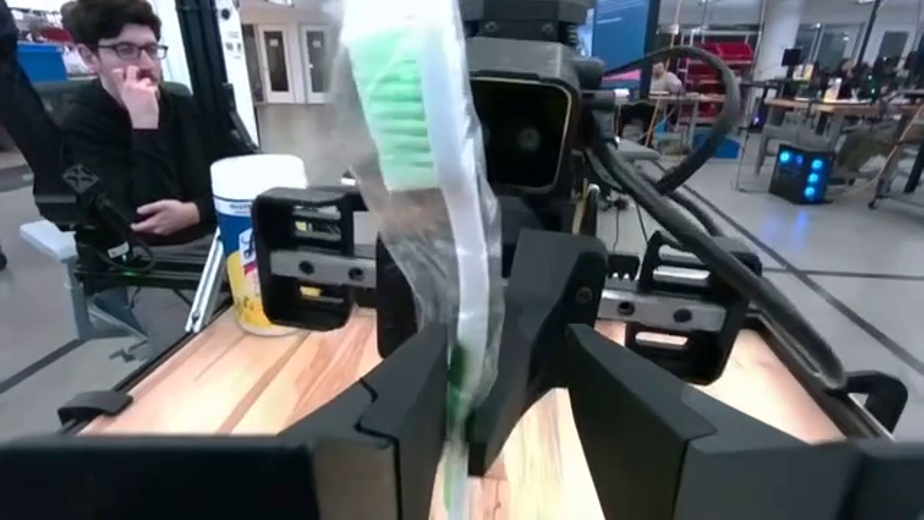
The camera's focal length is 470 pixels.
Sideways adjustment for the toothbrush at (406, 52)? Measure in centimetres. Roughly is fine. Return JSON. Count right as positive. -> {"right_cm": -2}
